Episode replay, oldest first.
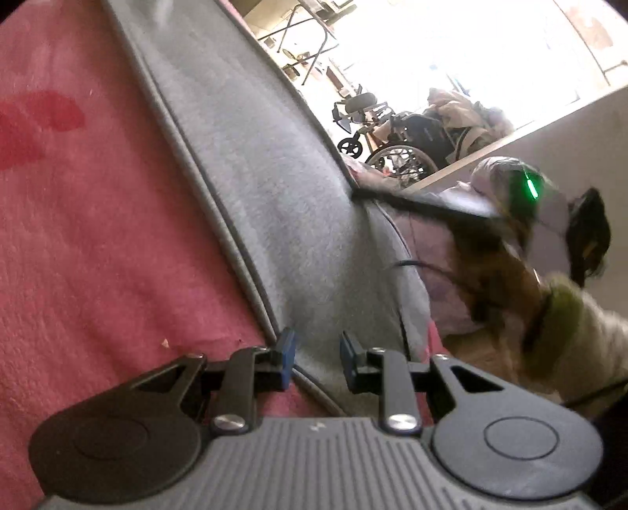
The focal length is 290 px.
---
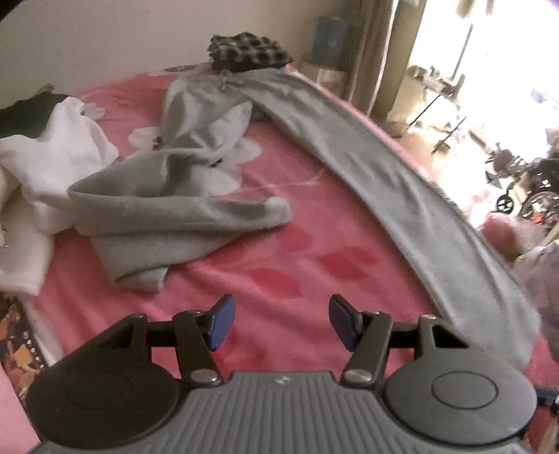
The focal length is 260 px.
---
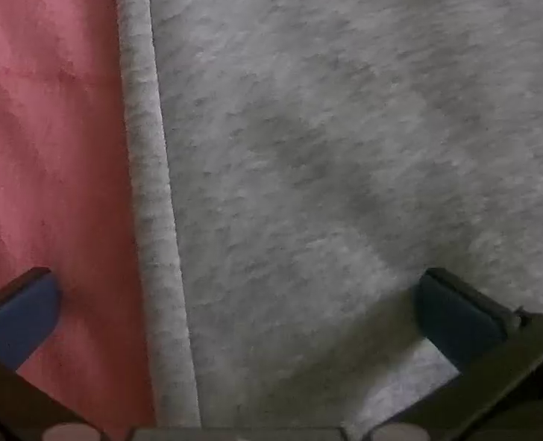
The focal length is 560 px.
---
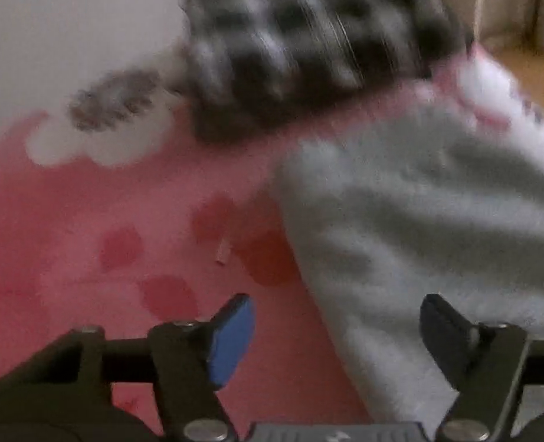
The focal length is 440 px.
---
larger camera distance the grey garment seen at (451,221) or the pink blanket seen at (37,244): The pink blanket
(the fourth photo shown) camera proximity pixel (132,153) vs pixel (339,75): Pixel (339,75)
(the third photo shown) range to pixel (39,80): 159 mm
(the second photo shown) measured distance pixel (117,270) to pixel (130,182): 113 mm
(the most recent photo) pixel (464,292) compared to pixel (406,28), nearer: Pixel (464,292)
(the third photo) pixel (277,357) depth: 138 mm
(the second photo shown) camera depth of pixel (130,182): 275 mm
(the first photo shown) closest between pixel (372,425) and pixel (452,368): Pixel (372,425)
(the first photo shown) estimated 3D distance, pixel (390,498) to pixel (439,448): 17 mm
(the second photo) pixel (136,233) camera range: 249 mm
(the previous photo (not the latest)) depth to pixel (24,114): 158 mm
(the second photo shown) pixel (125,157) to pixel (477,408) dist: 493 mm
